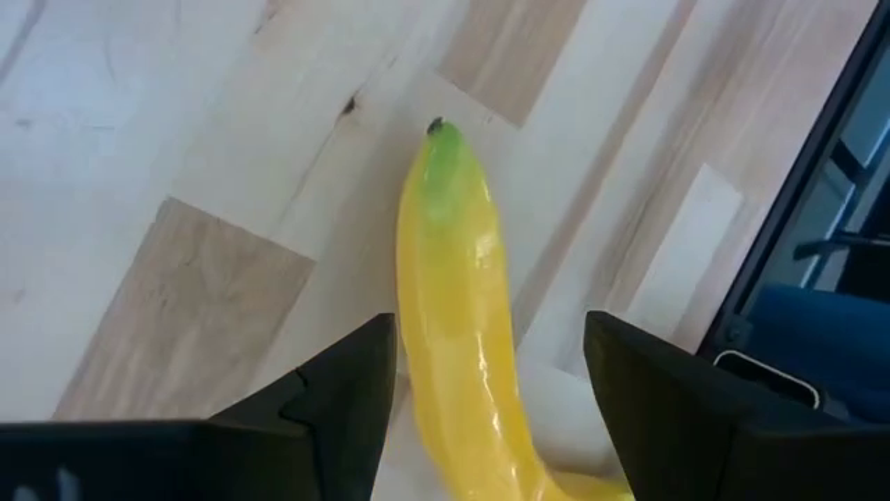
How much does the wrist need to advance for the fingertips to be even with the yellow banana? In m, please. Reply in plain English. The gripper's remaining advance to be level with the yellow banana is 0.028 m.
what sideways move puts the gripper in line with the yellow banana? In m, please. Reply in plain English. Measured sideways from the fingers, the position of the yellow banana is 0.008 m to the left.
